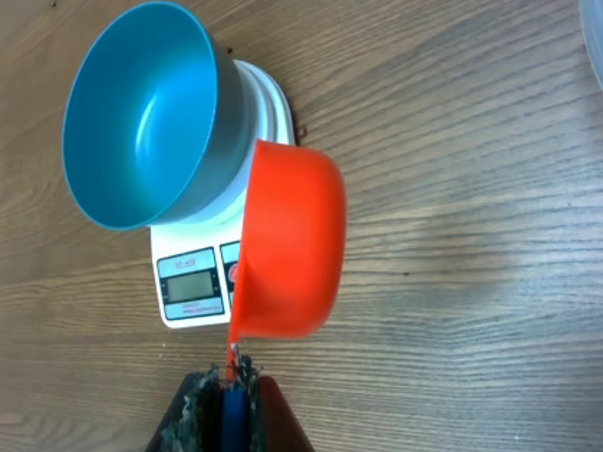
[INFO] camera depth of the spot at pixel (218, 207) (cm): 35.0
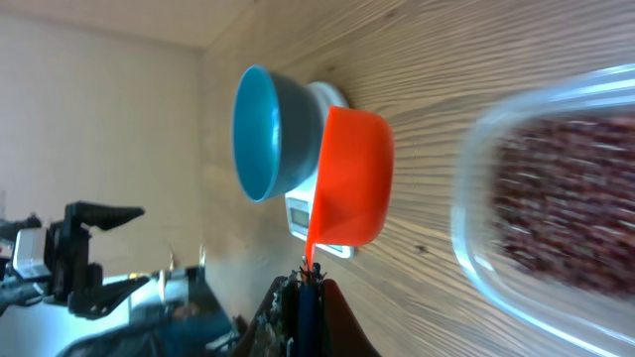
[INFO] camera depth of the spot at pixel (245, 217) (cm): 75.8
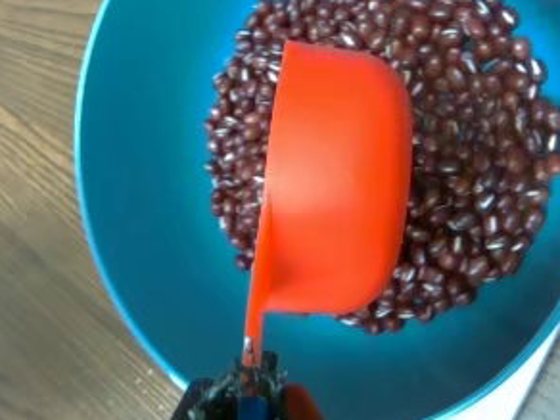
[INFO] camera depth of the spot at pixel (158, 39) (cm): 22.4
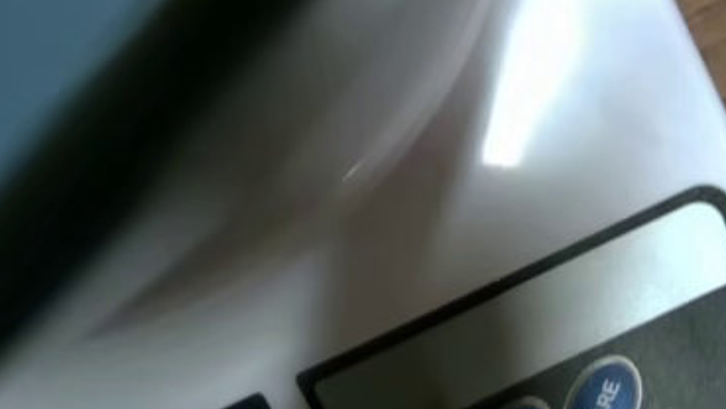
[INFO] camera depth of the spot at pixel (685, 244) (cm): 8.8
